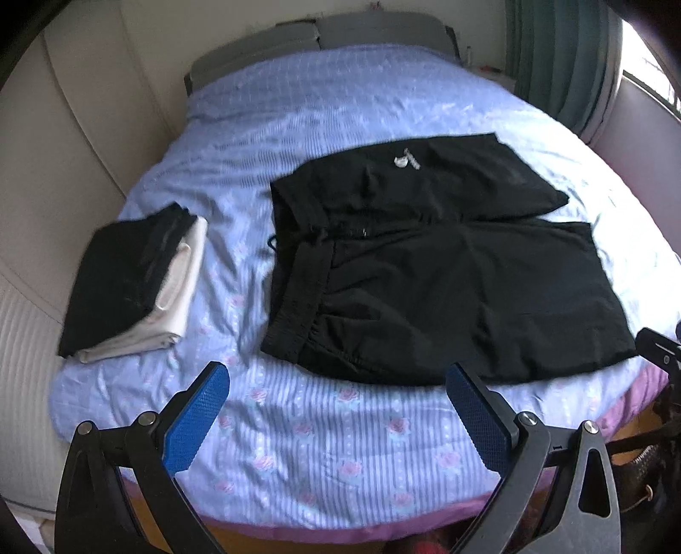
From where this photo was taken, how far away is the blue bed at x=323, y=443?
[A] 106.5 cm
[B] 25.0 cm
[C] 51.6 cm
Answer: [B]
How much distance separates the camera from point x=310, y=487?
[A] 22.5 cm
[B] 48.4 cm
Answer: [A]
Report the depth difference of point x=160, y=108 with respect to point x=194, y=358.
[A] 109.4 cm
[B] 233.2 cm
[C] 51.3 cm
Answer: [A]
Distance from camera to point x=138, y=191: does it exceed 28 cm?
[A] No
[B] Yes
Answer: [B]
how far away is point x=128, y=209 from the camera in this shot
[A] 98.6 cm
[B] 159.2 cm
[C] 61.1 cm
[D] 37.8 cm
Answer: [C]
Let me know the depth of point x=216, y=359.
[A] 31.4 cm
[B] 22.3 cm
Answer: [A]
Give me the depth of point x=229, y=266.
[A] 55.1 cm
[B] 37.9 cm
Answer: [B]
